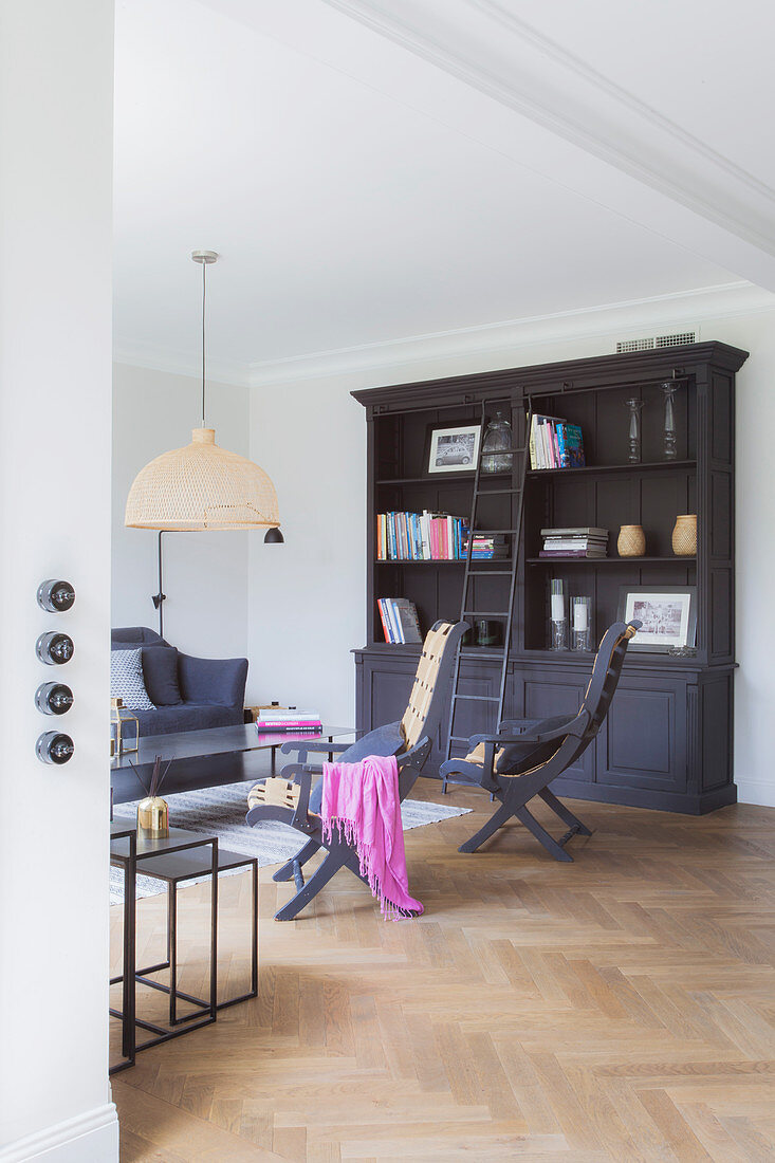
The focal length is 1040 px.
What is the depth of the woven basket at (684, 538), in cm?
575.4
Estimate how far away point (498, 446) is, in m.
6.54
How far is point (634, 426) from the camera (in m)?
6.04
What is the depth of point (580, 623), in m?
6.18
